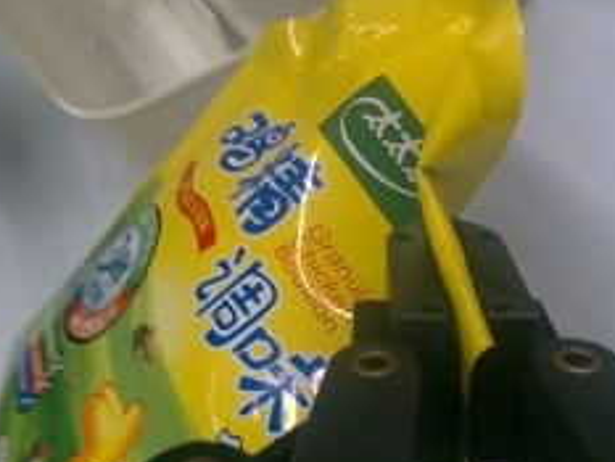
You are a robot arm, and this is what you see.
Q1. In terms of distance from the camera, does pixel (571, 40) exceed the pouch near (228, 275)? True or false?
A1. true

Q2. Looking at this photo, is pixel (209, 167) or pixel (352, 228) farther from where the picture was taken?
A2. Farther: pixel (209, 167)

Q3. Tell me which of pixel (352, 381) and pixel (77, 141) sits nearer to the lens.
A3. Pixel (352, 381) is closest.

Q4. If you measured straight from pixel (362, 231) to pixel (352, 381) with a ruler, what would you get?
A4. Around 3.4 cm.

